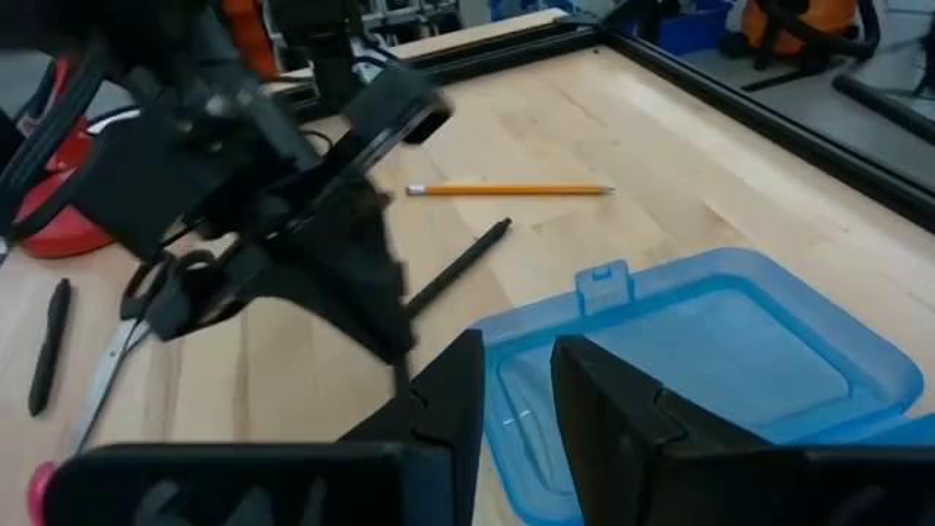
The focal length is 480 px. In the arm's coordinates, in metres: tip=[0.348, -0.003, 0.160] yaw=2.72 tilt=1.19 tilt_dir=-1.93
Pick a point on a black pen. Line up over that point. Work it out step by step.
Black pen: pixel (459, 265)
Where the gripper would land: below the image
Error right in the image ≈ -0.043 m
Error up in the image ≈ 0.201 m
Image right, in the arm's axes = (cos(yaw), sin(yaw)) = (cos(2.72), sin(2.72)) = (-0.912, 0.409)
Image up, in the arm's axes = (-sin(yaw), cos(yaw)) = (-0.409, -0.912)
Move = error right × image right + error up × image up = -0.043 × (-0.912, 0.409) + 0.201 × (-0.409, -0.912) = (-0.043, -0.201) m
New position = tip + move = (0.348, -0.003) + (-0.043, -0.201) = (0.305, -0.204) m
Distance to move = √((-0.043)² + (-0.201)²) = 0.206 m
Lined up before moving (within 0.02 m)? 0.206 ≥ 0.02, so no
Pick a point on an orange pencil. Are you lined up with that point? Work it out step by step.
Orange pencil: pixel (509, 189)
Where the gripper would land: below the image
Error right in the image ≈ 0.001 m
Error up in the image ≈ 0.294 m
Image right, in the arm's axes = (cos(yaw), sin(yaw)) = (cos(2.72), sin(2.72)) = (-0.912, 0.409)
Image up, in the arm's axes = (-sin(yaw), cos(yaw)) = (-0.409, -0.912)
Move = error right × image right + error up × image up = 0.001 × (-0.912, 0.409) + 0.294 × (-0.409, -0.912) = (-0.121, -0.268) m
New position = tip + move = (0.348, -0.003) + (-0.121, -0.268) = (0.227, -0.271) m
Distance to move = √((-0.121)² + (-0.268)²) = 0.294 m
Lined up (within 0.02 m)? 0.294 ≥ 0.02, so no
